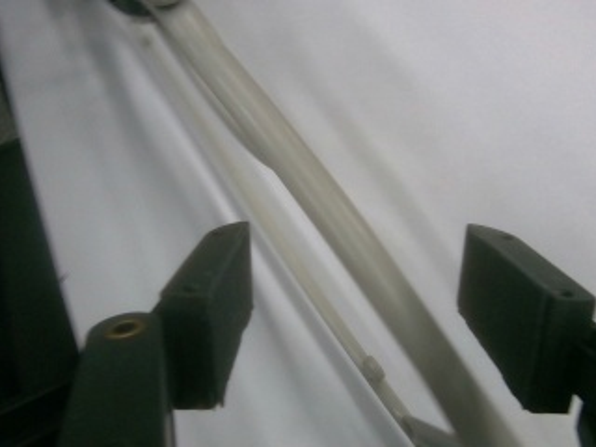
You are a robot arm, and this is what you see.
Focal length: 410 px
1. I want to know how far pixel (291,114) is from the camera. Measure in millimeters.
Looks like 245 millimeters.
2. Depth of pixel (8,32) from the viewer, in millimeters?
Roughly 299 millimeters.
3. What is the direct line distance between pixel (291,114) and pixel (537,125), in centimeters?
My estimate is 14.3 centimeters.
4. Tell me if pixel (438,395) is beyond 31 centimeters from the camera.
No.
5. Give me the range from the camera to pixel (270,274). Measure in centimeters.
Estimated at 20.4 centimeters.
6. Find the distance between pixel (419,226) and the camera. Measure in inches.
About 8.1 inches.
